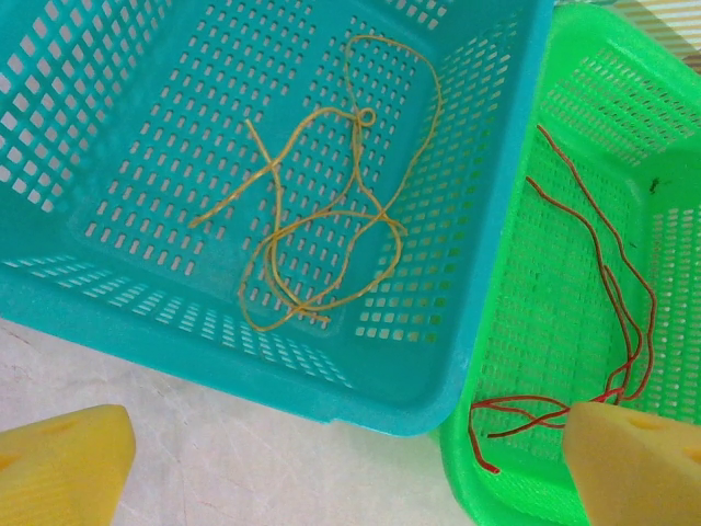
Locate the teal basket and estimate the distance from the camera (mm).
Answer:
[330,395], 193 mm

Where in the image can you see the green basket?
[493,361]

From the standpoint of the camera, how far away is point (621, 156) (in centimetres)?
41.7

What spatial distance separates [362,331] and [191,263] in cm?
12.1

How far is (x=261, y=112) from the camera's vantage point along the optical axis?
314mm

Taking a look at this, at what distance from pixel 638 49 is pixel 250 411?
0.393m

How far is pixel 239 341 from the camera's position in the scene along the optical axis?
21.4 cm

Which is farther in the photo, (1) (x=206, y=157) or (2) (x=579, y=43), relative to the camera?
(2) (x=579, y=43)

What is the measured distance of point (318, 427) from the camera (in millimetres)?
293

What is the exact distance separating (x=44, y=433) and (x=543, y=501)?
314 millimetres

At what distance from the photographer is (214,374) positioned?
7.00 inches

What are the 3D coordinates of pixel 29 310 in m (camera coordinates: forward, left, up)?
(0.158, 0.117, -0.017)

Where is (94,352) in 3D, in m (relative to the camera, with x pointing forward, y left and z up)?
(0.255, 0.149, -0.052)

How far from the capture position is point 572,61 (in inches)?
13.46

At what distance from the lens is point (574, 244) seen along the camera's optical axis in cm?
39.9

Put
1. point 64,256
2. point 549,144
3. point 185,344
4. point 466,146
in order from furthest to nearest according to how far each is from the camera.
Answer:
point 549,144, point 466,146, point 64,256, point 185,344

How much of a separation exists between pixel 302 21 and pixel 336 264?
0.196 m

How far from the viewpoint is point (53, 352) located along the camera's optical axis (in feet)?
0.812

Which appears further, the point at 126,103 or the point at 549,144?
the point at 549,144
